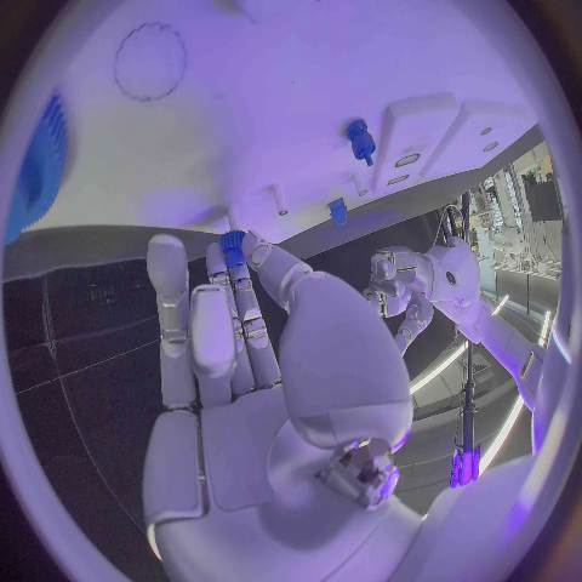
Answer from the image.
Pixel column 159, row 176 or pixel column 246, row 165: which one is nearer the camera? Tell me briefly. The nearer one is pixel column 159, row 176.
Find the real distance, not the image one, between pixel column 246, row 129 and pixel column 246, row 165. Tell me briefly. 1.0 inches or so.
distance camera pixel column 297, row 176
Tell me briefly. It's about 4.5 inches away.
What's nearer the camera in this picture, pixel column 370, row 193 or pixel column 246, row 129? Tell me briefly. That would be pixel column 246, row 129.
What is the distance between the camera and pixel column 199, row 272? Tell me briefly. It's about 26.1 inches away.
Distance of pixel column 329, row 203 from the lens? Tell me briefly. Somewhere near 7.2 inches.
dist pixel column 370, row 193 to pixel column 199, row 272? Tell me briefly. I get 27.1 inches.
